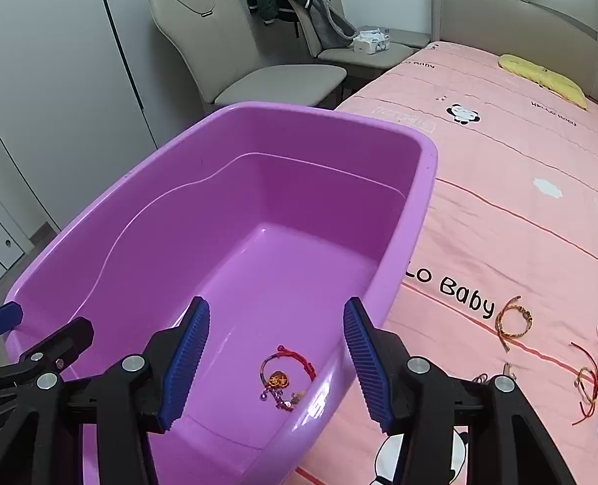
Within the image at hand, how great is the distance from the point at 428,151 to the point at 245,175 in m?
0.23

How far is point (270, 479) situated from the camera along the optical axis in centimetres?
9.5

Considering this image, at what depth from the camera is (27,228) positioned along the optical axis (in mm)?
1117

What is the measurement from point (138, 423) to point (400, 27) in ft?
6.80

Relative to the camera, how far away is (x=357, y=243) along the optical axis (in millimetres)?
378

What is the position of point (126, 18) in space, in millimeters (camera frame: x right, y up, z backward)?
(-571, 767, -691)

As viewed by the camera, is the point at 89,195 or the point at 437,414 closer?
the point at 437,414

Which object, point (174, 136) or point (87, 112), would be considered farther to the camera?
point (174, 136)

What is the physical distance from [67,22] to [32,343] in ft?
3.25

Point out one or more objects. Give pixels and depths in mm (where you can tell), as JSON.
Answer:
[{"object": "bed", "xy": [521, 205], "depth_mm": 438}, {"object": "braided bracelet", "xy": [514, 317]}, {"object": "tub", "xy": [402, 195]}]

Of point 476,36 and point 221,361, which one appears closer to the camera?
point 221,361

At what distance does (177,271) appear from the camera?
336mm

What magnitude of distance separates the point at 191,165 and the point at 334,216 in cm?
18.0

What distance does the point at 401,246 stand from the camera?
17.0 centimetres

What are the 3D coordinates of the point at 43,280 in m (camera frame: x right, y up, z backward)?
(-0.215, -0.034, -0.188)

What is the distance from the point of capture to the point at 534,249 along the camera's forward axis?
0.37 metres

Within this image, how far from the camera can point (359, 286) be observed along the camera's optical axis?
366mm

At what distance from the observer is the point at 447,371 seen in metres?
0.28
